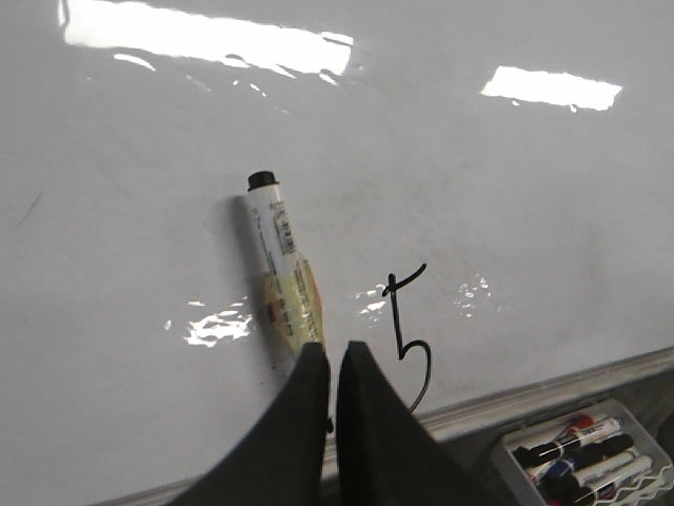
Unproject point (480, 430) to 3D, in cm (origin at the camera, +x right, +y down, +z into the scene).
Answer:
(8.8, 12.2, 32.2)

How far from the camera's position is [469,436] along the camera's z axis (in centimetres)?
31.8

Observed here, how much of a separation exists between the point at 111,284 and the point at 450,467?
0.194 m

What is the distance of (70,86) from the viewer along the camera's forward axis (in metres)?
0.224

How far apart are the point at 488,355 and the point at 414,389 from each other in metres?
0.063

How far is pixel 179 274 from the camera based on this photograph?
242 mm

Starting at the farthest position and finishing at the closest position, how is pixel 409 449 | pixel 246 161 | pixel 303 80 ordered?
pixel 303 80 > pixel 246 161 > pixel 409 449

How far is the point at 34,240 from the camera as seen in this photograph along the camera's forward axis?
0.214 meters

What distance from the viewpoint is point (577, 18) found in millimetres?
405

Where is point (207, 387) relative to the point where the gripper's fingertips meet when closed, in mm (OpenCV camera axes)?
(-61, 40, 129)

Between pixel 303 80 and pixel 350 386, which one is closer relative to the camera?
pixel 350 386

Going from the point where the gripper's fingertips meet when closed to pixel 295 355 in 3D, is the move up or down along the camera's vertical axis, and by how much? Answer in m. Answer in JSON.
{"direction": "down", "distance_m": 0.026}

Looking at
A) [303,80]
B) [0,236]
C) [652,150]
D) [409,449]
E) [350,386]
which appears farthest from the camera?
[652,150]

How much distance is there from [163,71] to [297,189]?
0.086 meters

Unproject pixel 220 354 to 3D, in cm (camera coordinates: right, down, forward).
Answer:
(-5.6, 5.9, 24.9)

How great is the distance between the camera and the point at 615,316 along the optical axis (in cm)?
41.0

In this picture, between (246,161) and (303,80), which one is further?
(303,80)

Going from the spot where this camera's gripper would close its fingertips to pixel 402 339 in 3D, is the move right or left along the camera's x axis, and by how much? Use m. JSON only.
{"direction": "right", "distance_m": 0.039}

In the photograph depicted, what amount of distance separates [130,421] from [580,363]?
31.2 cm

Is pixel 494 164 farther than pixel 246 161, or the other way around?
pixel 494 164

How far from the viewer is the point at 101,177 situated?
0.749ft

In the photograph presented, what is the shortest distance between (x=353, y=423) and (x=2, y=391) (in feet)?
0.598

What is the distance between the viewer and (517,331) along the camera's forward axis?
13.93 inches

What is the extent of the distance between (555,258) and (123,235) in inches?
11.53

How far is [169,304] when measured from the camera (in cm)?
23.9

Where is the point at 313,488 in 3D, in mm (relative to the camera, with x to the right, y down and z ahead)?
(-3, 31, 64)

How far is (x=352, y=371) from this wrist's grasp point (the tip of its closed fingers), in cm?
2.0
